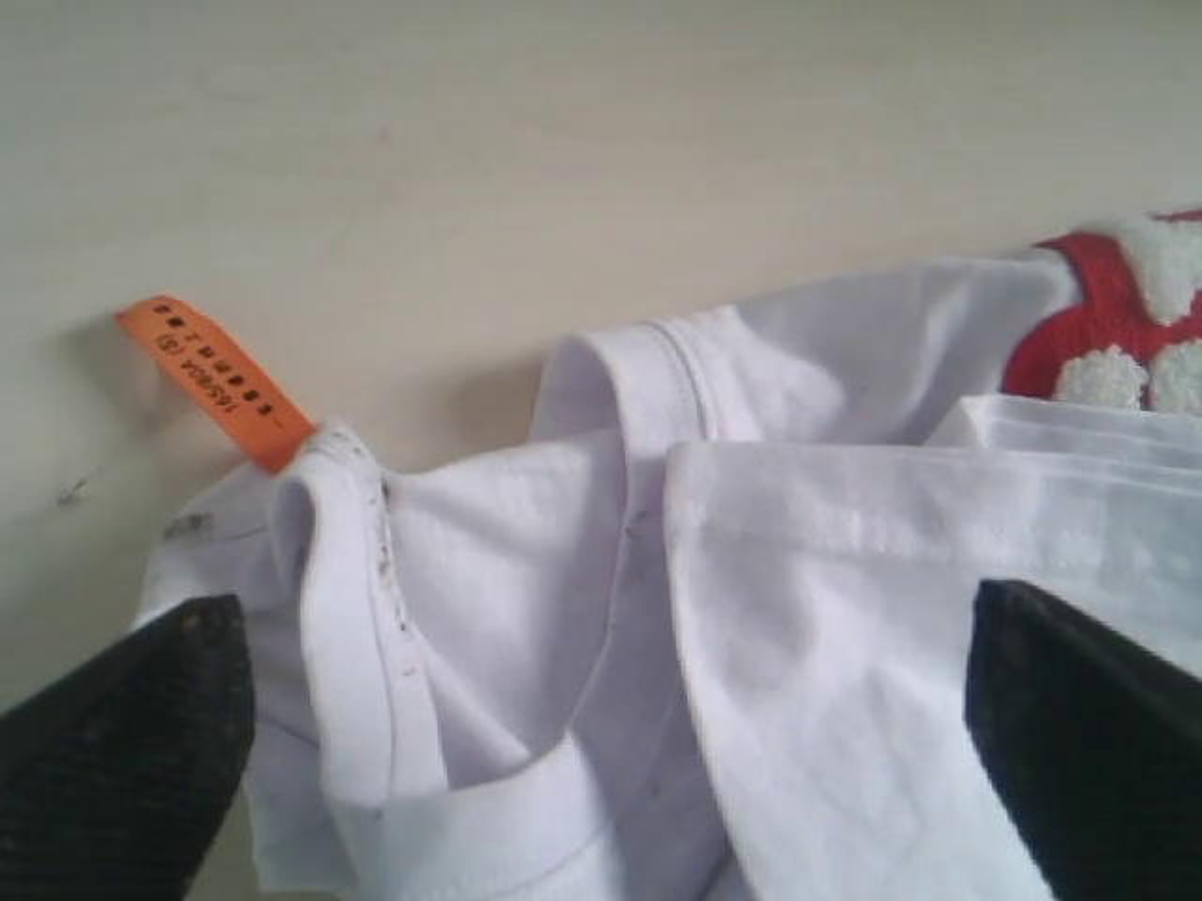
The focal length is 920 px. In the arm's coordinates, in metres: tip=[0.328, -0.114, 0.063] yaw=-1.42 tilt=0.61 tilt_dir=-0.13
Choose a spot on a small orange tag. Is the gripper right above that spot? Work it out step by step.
Small orange tag: at (216, 381)
Going straight down, the gripper lands at: (533, 641)
Error right in the image ≈ -0.068 m
Error up in the image ≈ 0.053 m
Image right, in the arm's axes = (cos(yaw), sin(yaw)) = (cos(-1.42), sin(-1.42)) = (0.150, -0.989)
Image up, in the arm's axes = (-sin(yaw), cos(yaw)) = (0.989, 0.150)
Move = error right * image right + error up * image up = -0.068 * (0.150, -0.989) + 0.053 * (0.989, 0.150) = (0.042, 0.075) m
New position = tip + move = (0.328, -0.114) + (0.042, 0.075) = (0.370, -0.039) m
Distance to move = sqrt(0.042^2 + 0.075^2) = 0.086 m
Lined up (within 0.02 m)? 0.086 >= 0.02, so no
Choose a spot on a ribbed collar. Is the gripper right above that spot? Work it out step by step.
Ribbed collar: at (472, 826)
Going straight down, the gripper lands at: (533, 641)
Error right in the image ≈ -0.014 m
Error up in the image ≈ -0.029 m
Image right, in the arm's axes = (cos(yaw), sin(yaw)) = (cos(-1.42), sin(-1.42)) = (0.150, -0.989)
Image up, in the arm's axes = (-sin(yaw), cos(yaw)) = (0.989, 0.150)
Move = error right * image right + error up * image up = -0.014 * (0.150, -0.989) + (-0.029) * (0.989, 0.150) = (-0.031, 0.009) m
New position = tip + move = (0.328, -0.114) + (-0.031, 0.009) = (0.297, -0.105) m
Distance to move = sqrt((-0.031)^2 + 0.009^2) = 0.032 m
Lined up (within 0.02 m)? 0.032 >= 0.02, so no
